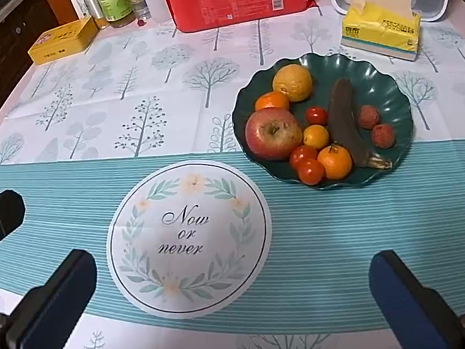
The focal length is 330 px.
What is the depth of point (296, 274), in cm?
32.1
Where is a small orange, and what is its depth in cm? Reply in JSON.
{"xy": [336, 159], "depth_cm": 34.4}
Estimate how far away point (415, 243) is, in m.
0.308
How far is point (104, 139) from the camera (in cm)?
50.2
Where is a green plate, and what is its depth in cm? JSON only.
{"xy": [374, 87], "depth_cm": 43.6}
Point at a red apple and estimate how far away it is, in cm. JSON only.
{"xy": [274, 133], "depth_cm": 37.0}
